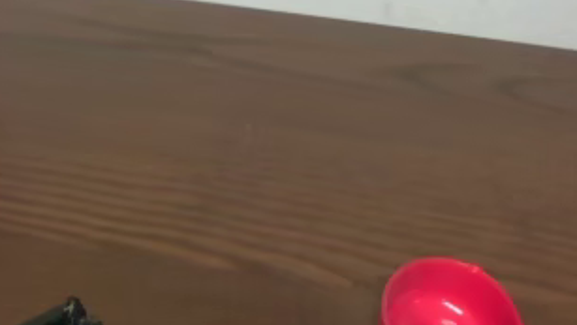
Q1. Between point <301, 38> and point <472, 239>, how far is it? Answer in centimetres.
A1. 29.5 centimetres

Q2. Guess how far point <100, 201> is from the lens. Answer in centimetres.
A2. 38.7 centimetres

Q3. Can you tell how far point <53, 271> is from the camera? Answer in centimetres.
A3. 34.2 centimetres

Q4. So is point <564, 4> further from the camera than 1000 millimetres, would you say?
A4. no

